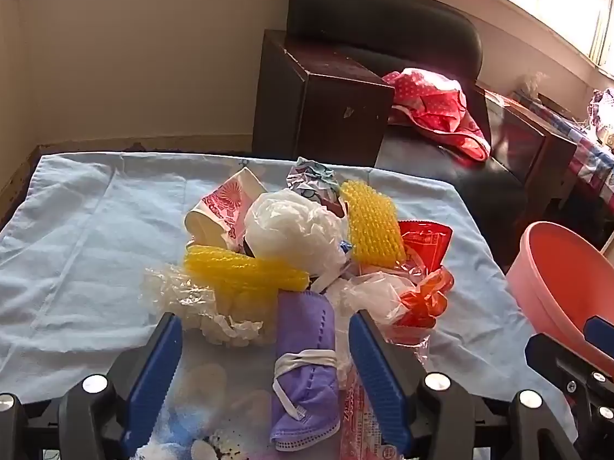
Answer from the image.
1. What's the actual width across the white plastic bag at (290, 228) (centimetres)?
6.3 centimeters
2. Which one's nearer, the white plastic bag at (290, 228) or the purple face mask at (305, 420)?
The purple face mask
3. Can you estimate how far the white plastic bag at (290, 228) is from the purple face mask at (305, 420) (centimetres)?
11.3 centimeters
